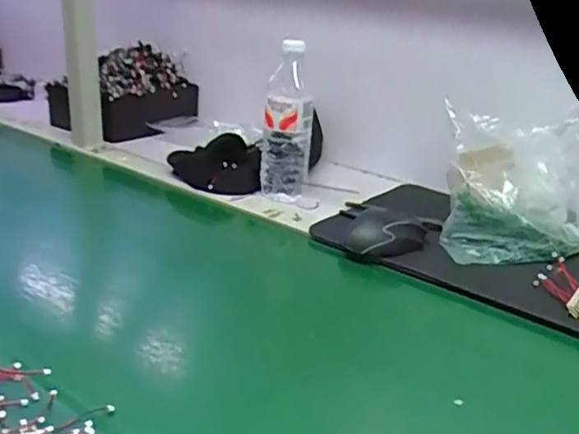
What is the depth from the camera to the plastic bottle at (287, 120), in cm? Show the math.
Edges: (295, 39), (281, 200)
Real size across the view ≈ 23.9 cm
Apparent size = √((295 - 281)² + (200 - 39)²) = 162 px
Focal length ≈ 610 px
Distance from the camera = focal length · real size / apparent size = 610 · 23.9 / 162 = 90.0 cm
